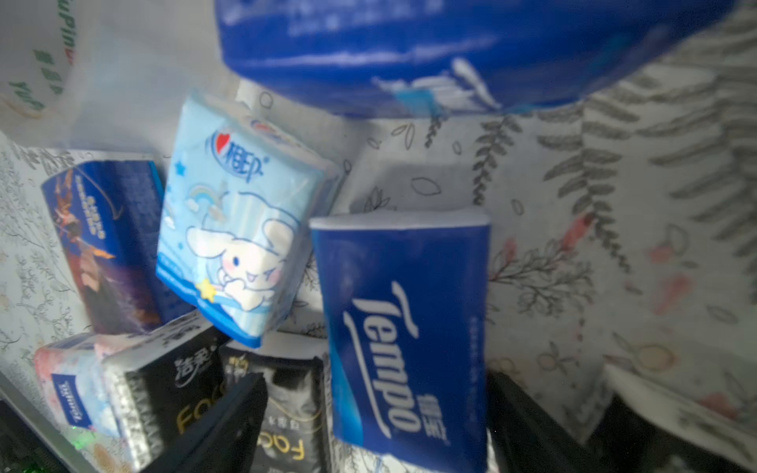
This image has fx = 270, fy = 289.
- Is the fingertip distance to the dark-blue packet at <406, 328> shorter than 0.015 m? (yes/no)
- no
